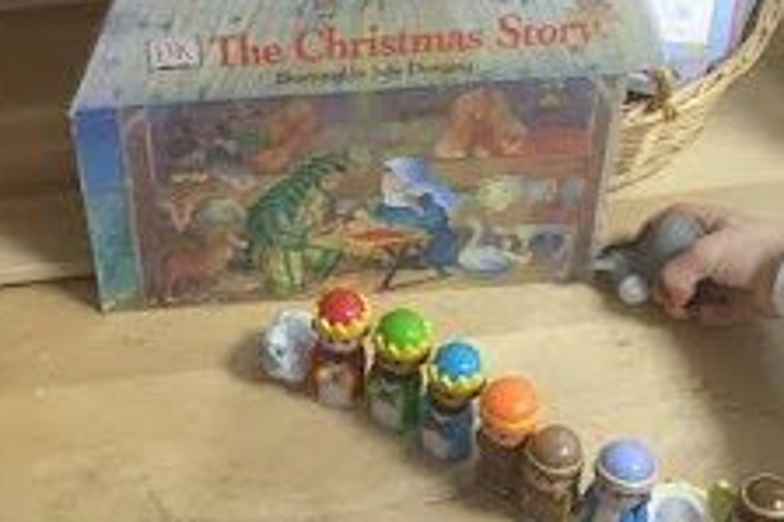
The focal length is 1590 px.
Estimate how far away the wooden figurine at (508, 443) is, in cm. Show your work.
Edge pixels: (513, 375), (503, 501)
Real span ≈ 6.7 cm
Span in the image = √((513 − 503)² + (501 − 375)²) = 126 px
Distance = focal length × real span ÷ span in the image = 1590 × 6.7 ÷ 126 = 84.5 cm
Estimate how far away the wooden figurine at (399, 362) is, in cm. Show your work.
Edge pixels: (406, 308), (391, 431)
Real span ≈ 6.9 cm
Span in the image = √((406 − 391)² + (431 − 308)²) = 124 px
Distance = focal length × real span ÷ span in the image = 1590 × 6.9 ÷ 124 = 88.5 cm
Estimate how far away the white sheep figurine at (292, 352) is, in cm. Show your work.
Edge pixels: (288, 308), (288, 386)
Real span ≈ 4.5 cm
Span in the image = 386 − 308 = 78 px
Distance = focal length × real span ÷ span in the image = 1590 × 4.5 ÷ 78 = 91.7 cm
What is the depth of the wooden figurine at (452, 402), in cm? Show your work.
Edge pixels: (462, 340), (444, 463)
Real span ≈ 6.8 cm
Span in the image = √((462 − 444)² + (463 − 340)²) = 124 px
Distance = focal length × real span ÷ span in the image = 1590 × 6.8 ÷ 124 = 87.2 cm
